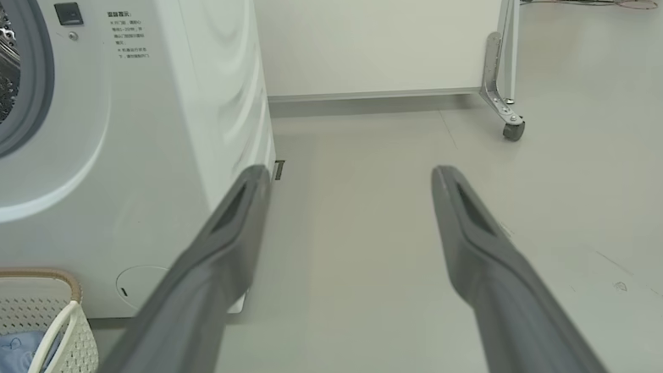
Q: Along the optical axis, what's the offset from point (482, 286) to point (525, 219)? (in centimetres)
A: 72 centimetres
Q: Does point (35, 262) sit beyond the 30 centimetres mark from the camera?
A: yes
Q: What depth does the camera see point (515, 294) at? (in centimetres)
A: 7 centimetres
